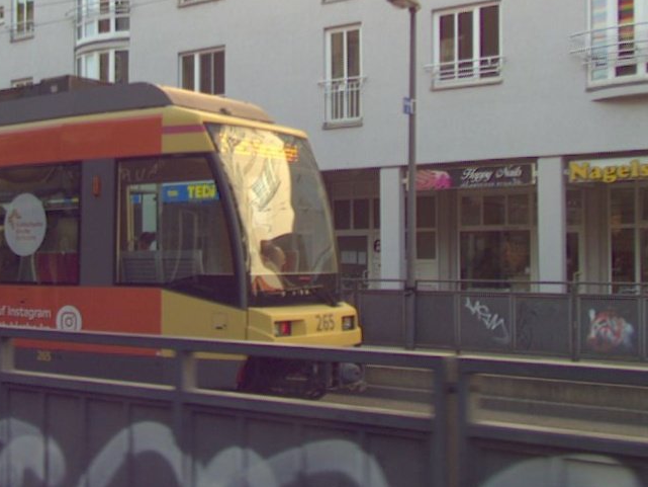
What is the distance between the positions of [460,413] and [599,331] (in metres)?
2.43

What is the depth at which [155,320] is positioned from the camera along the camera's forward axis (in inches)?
379

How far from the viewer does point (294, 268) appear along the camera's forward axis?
11.1m

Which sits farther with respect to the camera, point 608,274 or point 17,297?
point 608,274

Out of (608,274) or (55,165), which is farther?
(608,274)

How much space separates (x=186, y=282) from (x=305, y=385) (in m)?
1.48

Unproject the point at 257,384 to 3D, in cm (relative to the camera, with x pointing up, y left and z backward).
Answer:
(-137, 69, -1017)

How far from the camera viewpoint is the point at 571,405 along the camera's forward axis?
10375mm

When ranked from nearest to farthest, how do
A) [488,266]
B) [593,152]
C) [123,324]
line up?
[123,324], [593,152], [488,266]

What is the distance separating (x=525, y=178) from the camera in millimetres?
20859

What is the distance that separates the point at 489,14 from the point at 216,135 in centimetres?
1511

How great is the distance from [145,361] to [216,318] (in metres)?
0.86

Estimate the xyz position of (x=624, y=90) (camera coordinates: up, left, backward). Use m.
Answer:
(2.68, -5.24, -19.54)

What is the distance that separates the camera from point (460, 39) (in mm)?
25680

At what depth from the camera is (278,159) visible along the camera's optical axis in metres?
10.9

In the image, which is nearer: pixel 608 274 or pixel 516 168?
pixel 516 168

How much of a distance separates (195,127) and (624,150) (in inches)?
478

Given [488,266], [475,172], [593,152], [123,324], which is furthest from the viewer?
[488,266]

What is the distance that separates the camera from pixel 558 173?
2042 centimetres

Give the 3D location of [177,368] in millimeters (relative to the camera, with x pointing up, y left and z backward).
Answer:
(-1158, 1403, -9578)

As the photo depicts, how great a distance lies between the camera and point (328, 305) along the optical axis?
34.0ft

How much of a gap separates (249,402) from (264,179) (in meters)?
2.68

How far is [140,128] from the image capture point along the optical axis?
977cm
